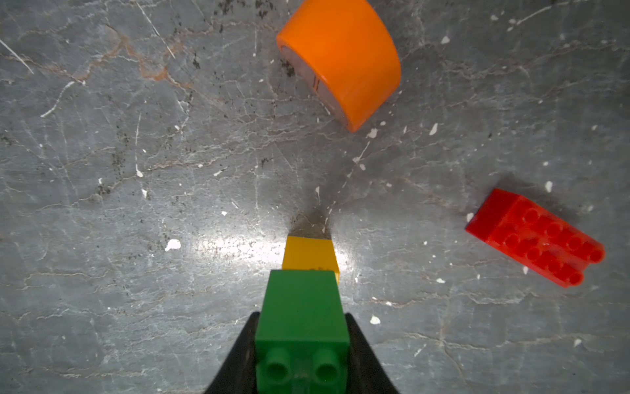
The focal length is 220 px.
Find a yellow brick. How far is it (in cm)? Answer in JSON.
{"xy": [308, 254], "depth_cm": 13.6}
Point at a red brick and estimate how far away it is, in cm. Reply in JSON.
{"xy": [534, 238], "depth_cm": 13.3}
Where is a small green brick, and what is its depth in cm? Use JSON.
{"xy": [302, 300], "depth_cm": 9.1}
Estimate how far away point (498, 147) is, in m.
0.139
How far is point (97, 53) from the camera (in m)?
0.131
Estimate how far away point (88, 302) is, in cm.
17.4
